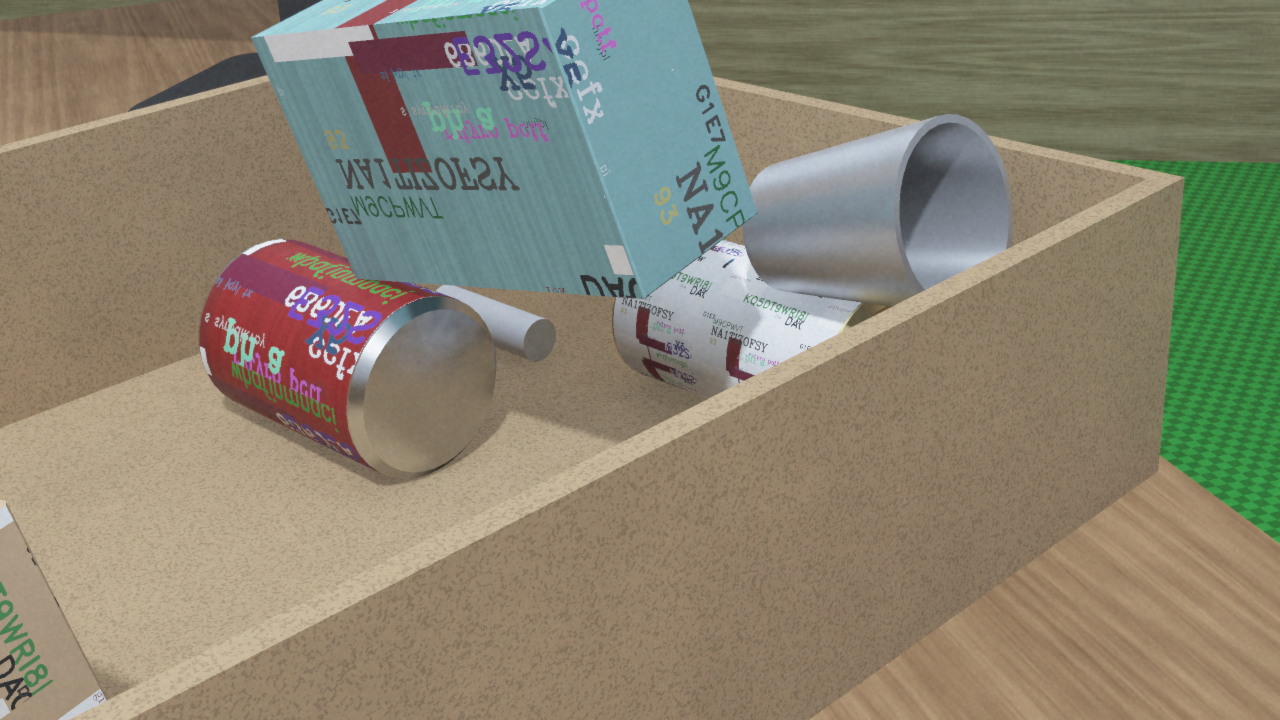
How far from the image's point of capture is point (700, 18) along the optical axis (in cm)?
296.5

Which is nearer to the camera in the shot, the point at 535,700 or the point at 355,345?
the point at 535,700

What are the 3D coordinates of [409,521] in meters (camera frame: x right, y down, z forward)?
(-0.087, 0.061, 0.668)

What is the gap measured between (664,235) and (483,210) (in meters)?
0.071

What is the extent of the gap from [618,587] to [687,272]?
27.8 centimetres

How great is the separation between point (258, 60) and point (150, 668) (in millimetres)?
775

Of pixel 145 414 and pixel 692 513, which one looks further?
pixel 145 414

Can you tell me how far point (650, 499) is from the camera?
464 mm

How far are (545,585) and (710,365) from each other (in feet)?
0.914

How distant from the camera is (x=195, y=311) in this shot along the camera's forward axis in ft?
2.668

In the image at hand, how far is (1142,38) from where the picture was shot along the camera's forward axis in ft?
9.331

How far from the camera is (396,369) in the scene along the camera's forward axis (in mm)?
669

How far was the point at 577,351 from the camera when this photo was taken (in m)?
0.805

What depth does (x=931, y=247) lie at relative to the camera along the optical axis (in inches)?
26.34

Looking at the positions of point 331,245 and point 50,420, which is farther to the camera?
point 331,245

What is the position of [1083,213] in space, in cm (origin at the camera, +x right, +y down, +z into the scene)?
(15.2, -5.0, 60.6)

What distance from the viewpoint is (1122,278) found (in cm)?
62.2
